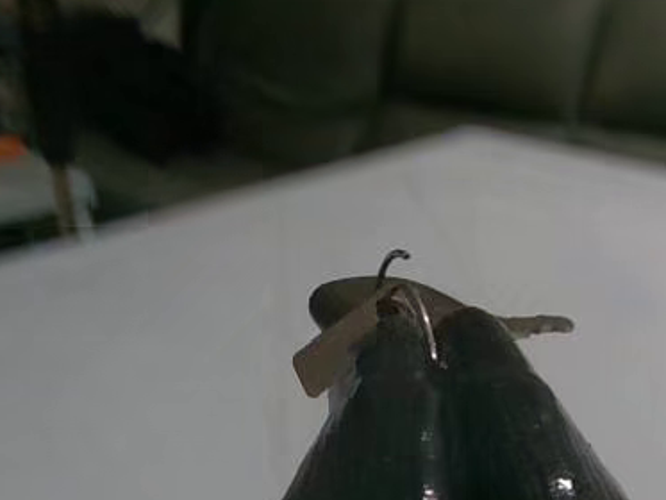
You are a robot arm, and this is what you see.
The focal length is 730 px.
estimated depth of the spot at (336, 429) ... 6.9 cm
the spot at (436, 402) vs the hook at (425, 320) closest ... the spot at (436, 402)
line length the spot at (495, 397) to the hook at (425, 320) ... 2.7 cm
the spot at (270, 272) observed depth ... 40.9 cm
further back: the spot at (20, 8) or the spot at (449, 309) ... the spot at (20, 8)
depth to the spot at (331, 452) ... 6.6 cm
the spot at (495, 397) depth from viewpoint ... 6.9 cm
